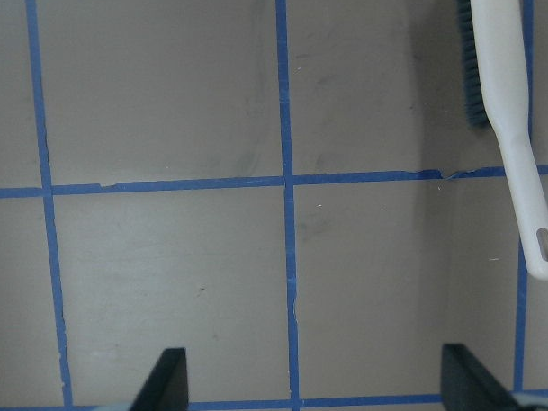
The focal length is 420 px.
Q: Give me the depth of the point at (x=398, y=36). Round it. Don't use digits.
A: Sixteen inches
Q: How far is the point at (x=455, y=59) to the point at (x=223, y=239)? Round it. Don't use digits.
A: Eleven inches
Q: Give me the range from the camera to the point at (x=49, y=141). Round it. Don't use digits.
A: Seventeen inches
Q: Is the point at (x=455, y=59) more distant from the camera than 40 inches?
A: No
